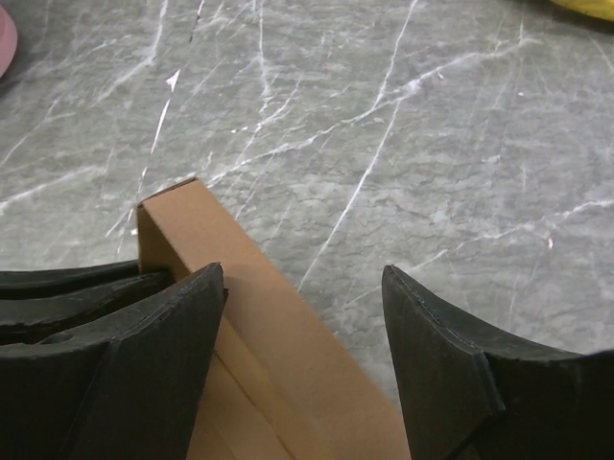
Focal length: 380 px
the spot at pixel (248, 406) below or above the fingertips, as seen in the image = below
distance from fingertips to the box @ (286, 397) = 4.5 centimeters
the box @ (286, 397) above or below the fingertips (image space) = below
